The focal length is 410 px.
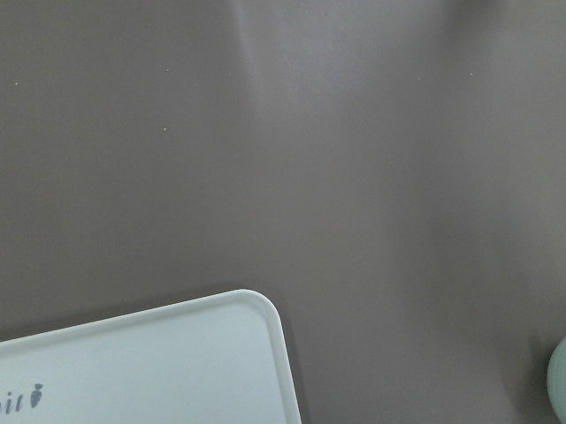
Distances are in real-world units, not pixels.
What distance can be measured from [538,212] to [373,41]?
273 millimetres

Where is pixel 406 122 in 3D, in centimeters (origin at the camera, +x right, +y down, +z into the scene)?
(13.3, -10.0, 44.5)

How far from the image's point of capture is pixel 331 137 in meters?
0.416

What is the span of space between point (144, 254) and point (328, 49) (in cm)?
27.8

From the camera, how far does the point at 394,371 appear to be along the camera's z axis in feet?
1.287

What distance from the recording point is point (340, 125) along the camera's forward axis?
16.58 inches

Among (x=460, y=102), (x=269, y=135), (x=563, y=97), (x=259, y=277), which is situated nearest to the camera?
(x=259, y=277)

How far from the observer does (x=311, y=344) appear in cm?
37.4

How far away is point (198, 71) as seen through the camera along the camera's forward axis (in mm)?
388

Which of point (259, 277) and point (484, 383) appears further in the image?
point (484, 383)

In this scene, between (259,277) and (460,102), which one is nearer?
(259,277)

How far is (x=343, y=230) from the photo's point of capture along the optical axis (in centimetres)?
40.2

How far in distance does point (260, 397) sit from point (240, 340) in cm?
5.1

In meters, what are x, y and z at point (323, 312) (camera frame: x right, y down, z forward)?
(0.037, 0.091, 0.383)

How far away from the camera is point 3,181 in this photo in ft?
1.071

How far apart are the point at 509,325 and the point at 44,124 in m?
0.492

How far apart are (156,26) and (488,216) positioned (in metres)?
0.396

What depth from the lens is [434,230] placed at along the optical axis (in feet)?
1.420

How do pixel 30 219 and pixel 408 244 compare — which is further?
pixel 408 244

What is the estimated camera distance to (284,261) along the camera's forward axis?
0.380 meters

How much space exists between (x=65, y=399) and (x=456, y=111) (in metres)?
0.471

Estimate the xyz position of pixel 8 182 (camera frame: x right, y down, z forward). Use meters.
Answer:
(-0.220, -0.026, 0.327)

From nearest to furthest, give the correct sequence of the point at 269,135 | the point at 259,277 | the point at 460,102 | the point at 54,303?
the point at 54,303 → the point at 259,277 → the point at 269,135 → the point at 460,102
